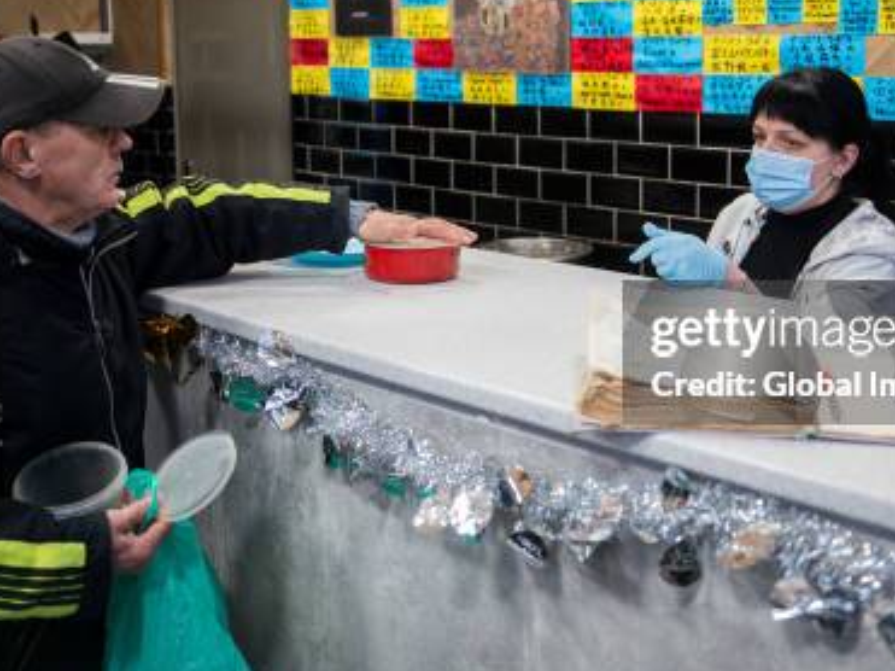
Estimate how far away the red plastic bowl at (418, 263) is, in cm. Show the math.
Opposite edges: (364, 263), (459, 263)
Actual size: about 18.2 cm
Apparent size = 459 - 364 = 95 px
Focal length: about 1160 px
Distance from the camera = focal length * actual size / apparent size = 1160 * 18.2 / 95 = 222.2 cm
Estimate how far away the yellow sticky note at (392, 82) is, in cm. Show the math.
Opposite edges: (370, 84), (415, 84)
Actual size: about 18.3 cm
Apparent size = 415 - 370 = 45 px
Distance from the camera = focal length * actual size / apparent size = 1160 * 18.3 / 45 = 471.7 cm
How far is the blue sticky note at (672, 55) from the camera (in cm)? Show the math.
Opposite edges: (633, 55), (702, 55)
Actual size: about 22.2 cm
Apparent size = 702 - 633 = 69 px
Distance from the camera = focal length * actual size / apparent size = 1160 * 22.2 / 69 = 373.2 cm
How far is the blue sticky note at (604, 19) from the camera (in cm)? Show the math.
Opposite edges: (570, 19), (632, 19)
Actual size: about 20.9 cm
Apparent size = 632 - 570 = 62 px
Distance from the camera = focal length * actual size / apparent size = 1160 * 20.9 / 62 = 391.0 cm
